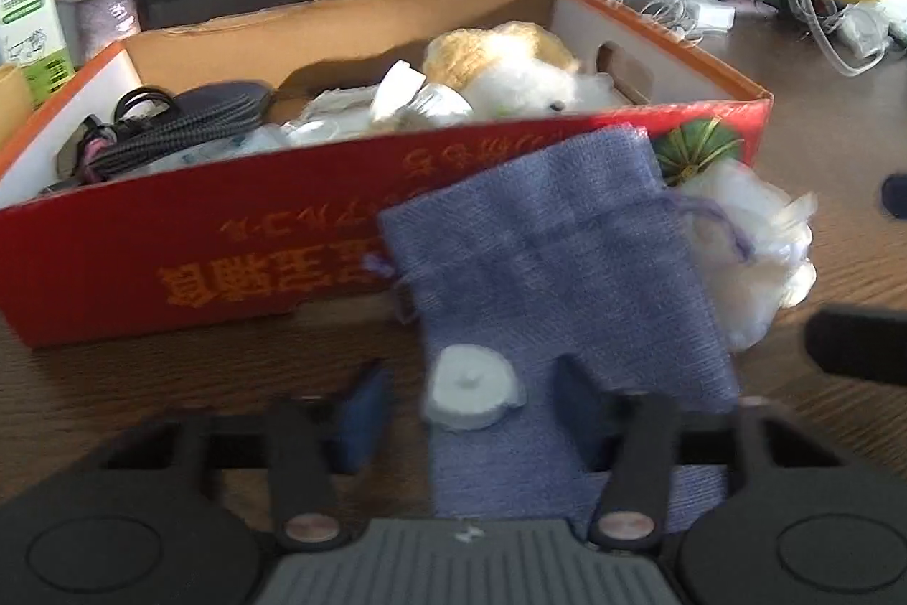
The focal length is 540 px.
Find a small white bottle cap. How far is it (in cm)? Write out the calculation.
Pixel: (472, 387)
Edge pixels: (429, 379), (525, 401)
Size in the image = sqrt((525 - 429)^2 + (401 - 379)^2) = 98 px
Actual size ≈ 3.0 cm
Depth = focal length * actual size / size in the image = 540 * 3.0 / 98 = 16.5 cm
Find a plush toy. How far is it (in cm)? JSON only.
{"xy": [456, 57], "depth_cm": 26.9}
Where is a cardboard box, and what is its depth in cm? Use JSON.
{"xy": [260, 235], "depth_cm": 16.8}
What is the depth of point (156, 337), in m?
0.18
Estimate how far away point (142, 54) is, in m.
0.32
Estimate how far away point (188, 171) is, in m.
0.15
